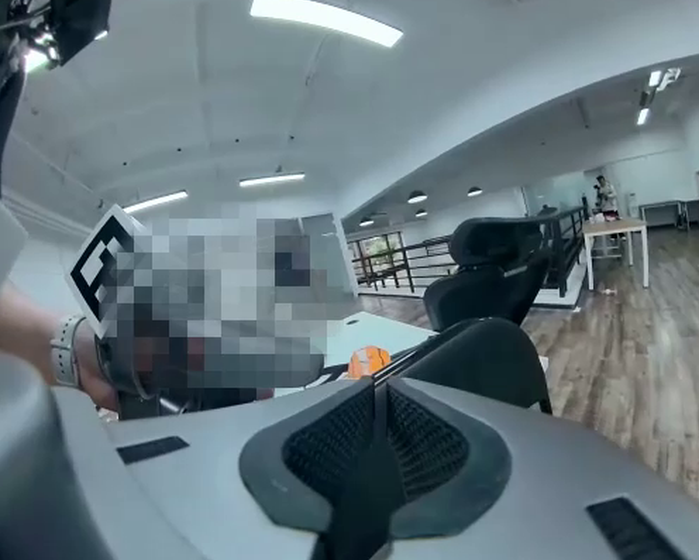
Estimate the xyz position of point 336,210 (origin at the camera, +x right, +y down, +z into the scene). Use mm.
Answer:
(-341, -1650, 4958)

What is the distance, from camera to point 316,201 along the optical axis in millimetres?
4796

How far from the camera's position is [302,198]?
4.672 metres

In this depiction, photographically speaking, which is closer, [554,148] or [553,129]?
[553,129]

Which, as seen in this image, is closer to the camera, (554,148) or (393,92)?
(393,92)

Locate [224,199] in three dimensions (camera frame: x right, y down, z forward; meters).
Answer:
(-2.682, -1.663, 4.096)

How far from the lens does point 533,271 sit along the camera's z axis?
530 millimetres

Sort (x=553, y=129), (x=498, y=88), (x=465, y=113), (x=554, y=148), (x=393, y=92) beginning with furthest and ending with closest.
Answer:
(x=554, y=148), (x=553, y=129), (x=393, y=92), (x=465, y=113), (x=498, y=88)

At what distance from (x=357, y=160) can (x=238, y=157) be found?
239.7 centimetres

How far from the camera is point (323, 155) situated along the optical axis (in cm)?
450.2

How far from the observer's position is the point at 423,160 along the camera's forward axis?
269.7 cm

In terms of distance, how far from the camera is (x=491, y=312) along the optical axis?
0.599 m

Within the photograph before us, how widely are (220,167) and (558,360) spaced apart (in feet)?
18.982

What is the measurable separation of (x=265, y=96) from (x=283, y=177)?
1.473m

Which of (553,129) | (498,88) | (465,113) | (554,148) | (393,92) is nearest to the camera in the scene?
(498,88)

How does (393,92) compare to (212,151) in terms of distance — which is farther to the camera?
(212,151)

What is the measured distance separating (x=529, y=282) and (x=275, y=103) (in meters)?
3.764

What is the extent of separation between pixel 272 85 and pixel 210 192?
8.733 feet

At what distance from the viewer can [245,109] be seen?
99.66 inches

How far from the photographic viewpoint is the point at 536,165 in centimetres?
399.8

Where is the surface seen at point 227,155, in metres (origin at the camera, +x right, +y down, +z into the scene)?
(-2.408, -2.336, 3.516)

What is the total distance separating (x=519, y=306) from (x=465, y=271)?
1.148 ft

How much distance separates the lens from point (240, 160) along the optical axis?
12.442 feet
